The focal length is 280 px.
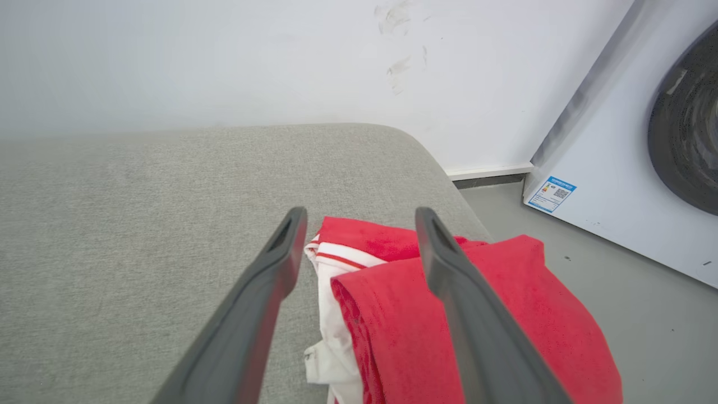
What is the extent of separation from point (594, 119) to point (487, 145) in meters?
0.23

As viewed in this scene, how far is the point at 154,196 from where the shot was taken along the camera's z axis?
0.25m

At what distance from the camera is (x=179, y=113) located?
19.23 inches

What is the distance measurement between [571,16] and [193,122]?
2.545 ft

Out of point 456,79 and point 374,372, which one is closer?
point 374,372

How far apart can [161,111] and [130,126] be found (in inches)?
2.55

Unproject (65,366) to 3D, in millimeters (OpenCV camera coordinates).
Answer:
(-172, 99, 149)

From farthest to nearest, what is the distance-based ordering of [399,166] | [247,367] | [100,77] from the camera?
[100,77]
[399,166]
[247,367]

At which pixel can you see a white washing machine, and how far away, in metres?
(629, 185), 0.615 metres

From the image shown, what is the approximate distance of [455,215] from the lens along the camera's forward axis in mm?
292

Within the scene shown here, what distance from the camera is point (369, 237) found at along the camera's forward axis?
0.23 metres

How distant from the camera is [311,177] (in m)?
0.29

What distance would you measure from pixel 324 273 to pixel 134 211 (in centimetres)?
17.7

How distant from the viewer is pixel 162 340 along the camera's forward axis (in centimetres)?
16.7

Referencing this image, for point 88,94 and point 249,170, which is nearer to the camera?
point 249,170

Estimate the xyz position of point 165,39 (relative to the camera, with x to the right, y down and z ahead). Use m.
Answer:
(-0.296, -0.244, 0.409)

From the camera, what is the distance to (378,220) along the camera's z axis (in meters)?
0.26

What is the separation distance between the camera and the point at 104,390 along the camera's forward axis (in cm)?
14.6
